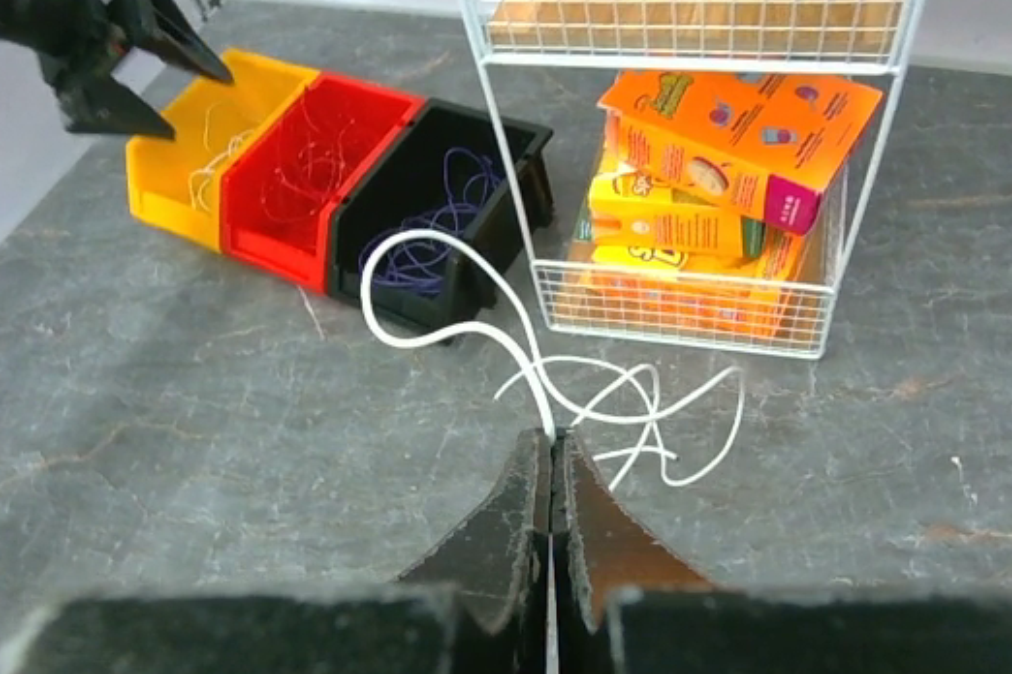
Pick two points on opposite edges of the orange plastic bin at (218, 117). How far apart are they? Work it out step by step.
Physical size ≈ 18.0 cm
Edges: (157, 225), (254, 54)
Apparent size = sqrt((254 - 157)^2 + (225 - 54)^2) = 197 px
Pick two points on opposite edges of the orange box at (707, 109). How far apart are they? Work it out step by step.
Physical size ≈ 15.2 cm
Edges: (621, 74), (842, 165)
Apparent size = sqrt((842 - 621)^2 + (165 - 74)^2) = 239 px
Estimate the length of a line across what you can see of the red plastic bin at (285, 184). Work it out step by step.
Physical size ≈ 18.0 cm
Edges: (257, 265), (354, 80)
Apparent size = sqrt((354 - 257)^2 + (265 - 80)^2) = 209 px
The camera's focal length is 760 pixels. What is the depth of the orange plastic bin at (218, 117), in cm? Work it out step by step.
Distance = focal length * physical size / apparent size = 760 * 18.0 / 197 = 69.4 cm
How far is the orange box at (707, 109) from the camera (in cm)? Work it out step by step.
Distance = focal length * physical size / apparent size = 760 * 15.2 / 239 = 48.3 cm
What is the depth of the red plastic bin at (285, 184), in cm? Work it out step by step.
Distance = focal length * physical size / apparent size = 760 * 18.0 / 209 = 65.5 cm
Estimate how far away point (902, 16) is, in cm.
30.4
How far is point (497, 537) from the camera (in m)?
0.092
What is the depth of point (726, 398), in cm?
52.1
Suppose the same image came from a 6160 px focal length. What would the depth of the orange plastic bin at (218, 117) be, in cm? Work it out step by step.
Distance = focal length * physical size / apparent size = 6160 * 18.0 / 197 = 562.8 cm
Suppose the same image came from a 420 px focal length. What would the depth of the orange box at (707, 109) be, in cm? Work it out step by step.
Distance = focal length * physical size / apparent size = 420 * 15.2 / 239 = 26.7 cm
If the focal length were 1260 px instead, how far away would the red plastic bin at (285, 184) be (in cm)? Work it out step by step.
Distance = focal length * physical size / apparent size = 1260 * 18.0 / 209 = 108.5 cm
